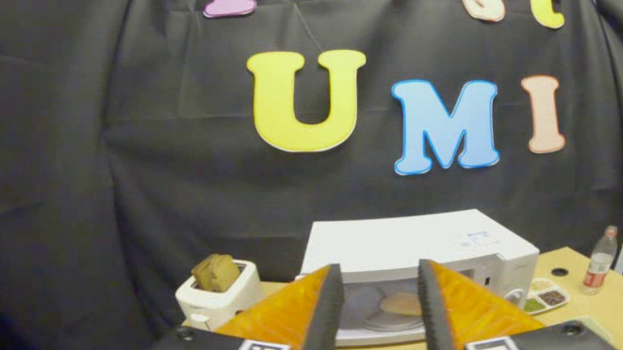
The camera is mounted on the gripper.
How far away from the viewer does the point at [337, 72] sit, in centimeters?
83.0 cm.
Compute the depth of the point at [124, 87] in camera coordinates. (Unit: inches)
32.3 in.
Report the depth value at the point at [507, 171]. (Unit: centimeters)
85.5 cm.
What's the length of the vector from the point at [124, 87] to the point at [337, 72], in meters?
0.708 m.
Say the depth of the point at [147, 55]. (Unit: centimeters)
81.8 cm.
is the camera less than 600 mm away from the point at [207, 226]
No.
